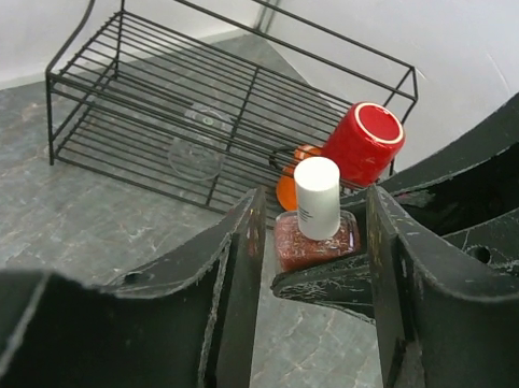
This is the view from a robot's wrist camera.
After a vertical flip of this frame, where would the red cup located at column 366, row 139 appear: left or right? Answer: right
If detections are sorted by top-left-origin y in ascending order, which comes first, the bottle located at column 313, row 234 or the red cup? Answer: the red cup
